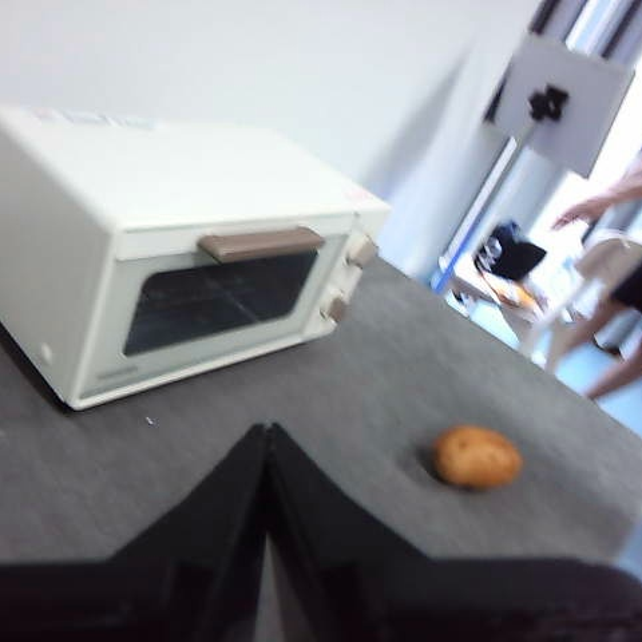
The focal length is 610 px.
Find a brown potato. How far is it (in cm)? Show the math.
Location: (474, 455)
Edge pixels: (435, 457), (520, 457)
Size in pixels = 520 − 435 = 85 px
Physical size ≈ 8.8 cm
Depth = focal length × physical size / size in pixels = 610 × 8.8 / 85 = 63.2 cm
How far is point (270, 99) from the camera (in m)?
1.01
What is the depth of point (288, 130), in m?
1.09
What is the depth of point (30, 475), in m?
0.47
